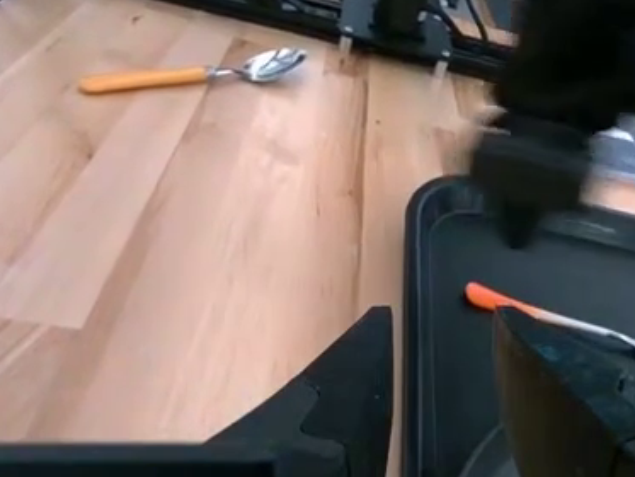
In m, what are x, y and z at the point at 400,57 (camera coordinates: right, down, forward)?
(0.091, -0.197, 0.589)

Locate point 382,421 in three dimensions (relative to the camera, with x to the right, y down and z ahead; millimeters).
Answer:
(10, 28, 84)

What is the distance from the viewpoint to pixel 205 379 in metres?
0.28

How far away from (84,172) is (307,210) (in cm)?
14.3

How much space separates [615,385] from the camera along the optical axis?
66 millimetres

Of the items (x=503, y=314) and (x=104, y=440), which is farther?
(x=104, y=440)

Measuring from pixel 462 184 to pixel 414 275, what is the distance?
0.11m

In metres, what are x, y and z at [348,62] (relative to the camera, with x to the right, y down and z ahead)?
(0.033, -0.182, 0.569)

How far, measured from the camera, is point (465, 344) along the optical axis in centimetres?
32.0

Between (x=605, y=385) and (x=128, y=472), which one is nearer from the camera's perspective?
(x=128, y=472)

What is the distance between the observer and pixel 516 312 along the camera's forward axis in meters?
0.10

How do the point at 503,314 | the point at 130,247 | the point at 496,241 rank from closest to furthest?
the point at 503,314
the point at 130,247
the point at 496,241

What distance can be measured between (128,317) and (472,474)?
18.8cm

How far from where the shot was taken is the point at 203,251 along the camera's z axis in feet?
1.13

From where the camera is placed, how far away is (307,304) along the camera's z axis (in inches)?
12.87

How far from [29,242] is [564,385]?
1.051 ft

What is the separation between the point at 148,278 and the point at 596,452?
291 mm

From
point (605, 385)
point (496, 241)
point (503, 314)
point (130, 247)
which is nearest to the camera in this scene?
point (605, 385)

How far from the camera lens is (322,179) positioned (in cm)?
41.6

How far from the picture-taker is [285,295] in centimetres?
32.9

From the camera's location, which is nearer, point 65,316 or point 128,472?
point 128,472

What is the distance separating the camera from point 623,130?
1.847ft

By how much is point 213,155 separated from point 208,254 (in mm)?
100
